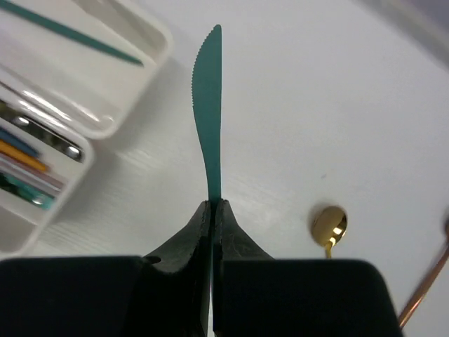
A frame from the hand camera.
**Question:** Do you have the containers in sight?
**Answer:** Yes.

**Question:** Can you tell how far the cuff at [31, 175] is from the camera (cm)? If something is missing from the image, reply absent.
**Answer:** absent

